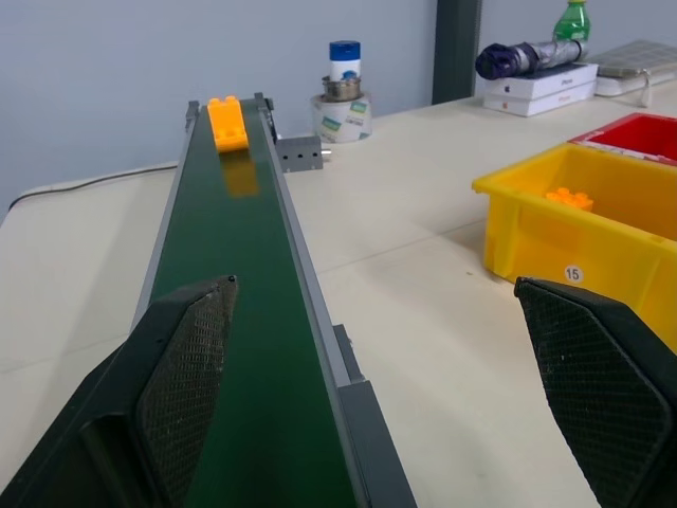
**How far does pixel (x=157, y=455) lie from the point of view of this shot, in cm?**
6.1 cm

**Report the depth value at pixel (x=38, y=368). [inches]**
11.2 in

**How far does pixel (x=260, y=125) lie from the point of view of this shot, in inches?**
19.3 in

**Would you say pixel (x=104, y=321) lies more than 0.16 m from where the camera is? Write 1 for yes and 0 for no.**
1

